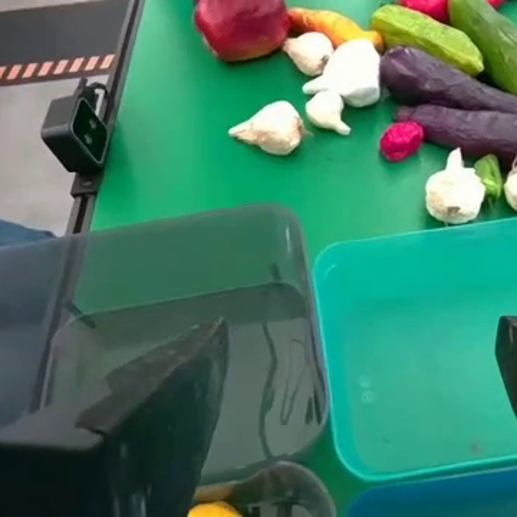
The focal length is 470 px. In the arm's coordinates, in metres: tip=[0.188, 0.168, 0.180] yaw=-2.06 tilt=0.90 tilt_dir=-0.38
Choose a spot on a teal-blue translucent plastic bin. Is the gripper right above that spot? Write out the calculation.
Teal-blue translucent plastic bin: at (418, 289)
Going straight down, the gripper lands at: (392, 455)
Gap right in the picture ≈ 0.024 m
Gap up in the picture ≈ 0.104 m
Picture right, in the arm's axes = (cos(yaw), sin(yaw)) = (cos(-2.06), sin(-2.06)) = (-0.470, -0.883)
Picture up, in the arm's axes = (-sin(yaw), cos(yaw)) = (0.883, -0.470)
Move = gap right × picture right + gap up × picture up = 0.024 × (-0.470, -0.883) + 0.104 × (0.883, -0.470) = (0.081, -0.070) m
Goal = tip + move = (0.188, 0.168) + (0.081, -0.070) = (0.269, 0.098) m
Distance to move = √(0.081² + (-0.070)²) = 0.107 m
Lined up (within 0.02 m)? 0.107 ≥ 0.02, so no
